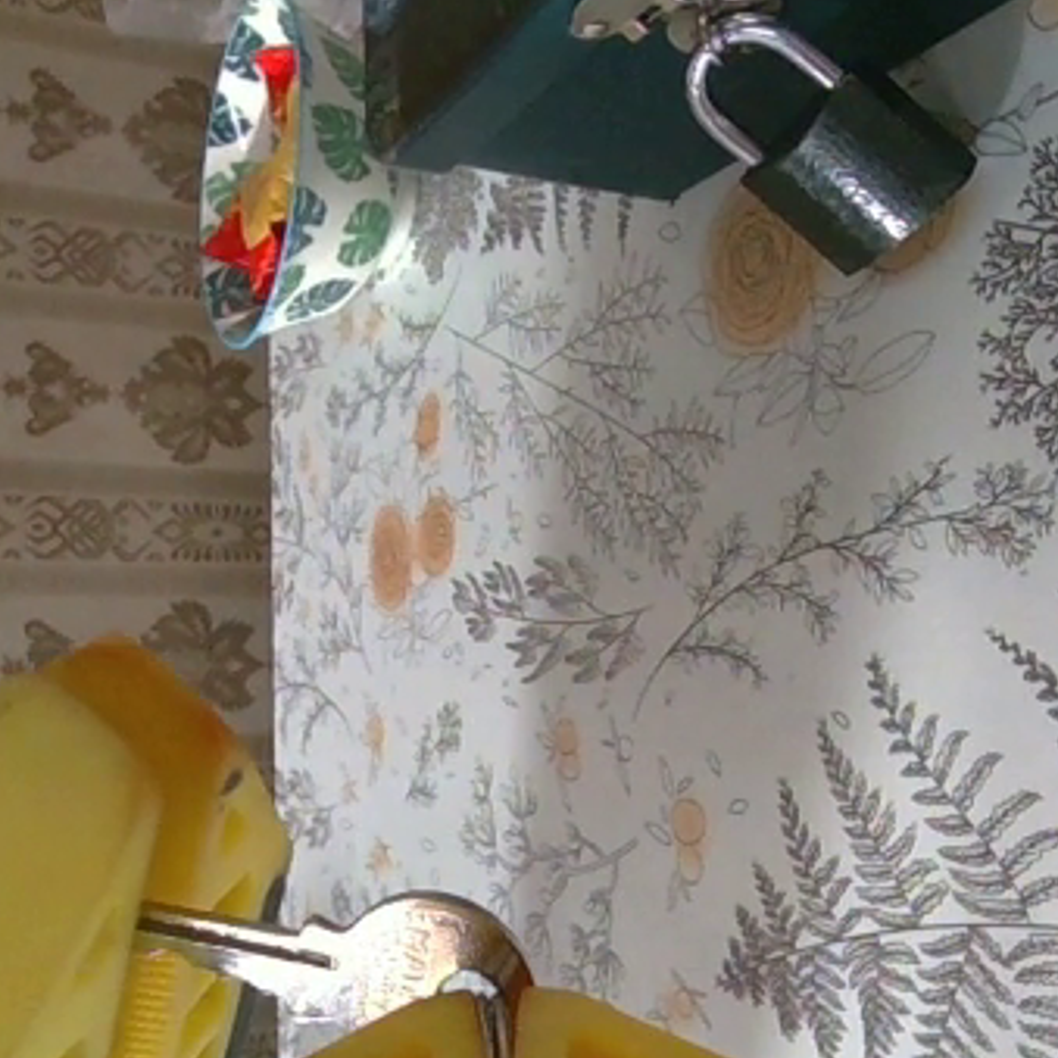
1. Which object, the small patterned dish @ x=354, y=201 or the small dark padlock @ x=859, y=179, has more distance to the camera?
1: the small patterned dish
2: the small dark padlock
1
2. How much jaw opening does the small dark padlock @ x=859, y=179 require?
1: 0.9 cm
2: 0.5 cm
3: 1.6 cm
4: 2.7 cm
4
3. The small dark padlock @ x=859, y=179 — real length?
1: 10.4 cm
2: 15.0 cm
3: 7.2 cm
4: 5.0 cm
4
